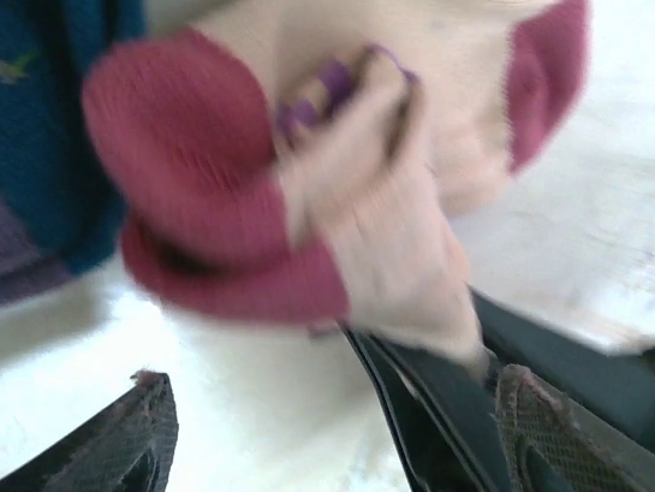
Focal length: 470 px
Pick the nearer of point (582, 359) and point (365, 215).
point (365, 215)

Pick the nearer of point (466, 428) and point (12, 123).
point (12, 123)

Pick the nearer of point (654, 40) and point (249, 193).
point (249, 193)

i need the depth for point (59, 18)
No need to be exact.
3 in

Q: distance between point (365, 215) and point (12, 123)? No need to be exact.
2 in

How far is point (466, 428) to point (249, 193)? No need to be exact.
3 in

Please determine how far apart point (654, 40) and point (59, 18) are. No need to be exact.
12 in

